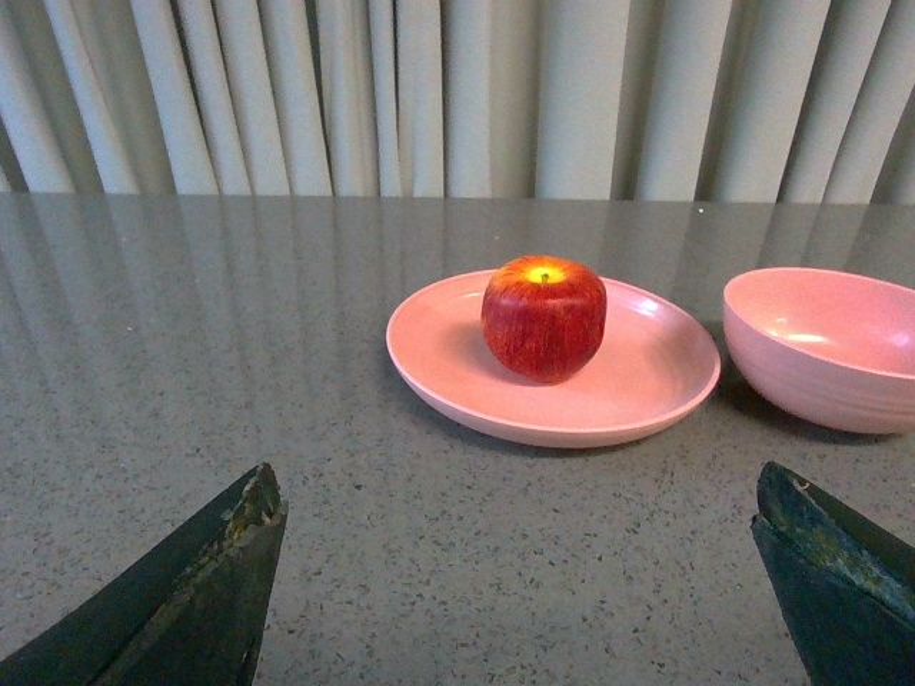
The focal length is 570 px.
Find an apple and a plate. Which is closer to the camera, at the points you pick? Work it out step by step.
Apple: at (543, 319), depth ≈ 30.0 cm
Plate: at (431, 363), depth ≈ 34.9 cm
Comparison: 30.0 < 34.9
Answer: apple
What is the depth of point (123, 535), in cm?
23.7
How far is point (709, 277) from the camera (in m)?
0.505
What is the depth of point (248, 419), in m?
0.309
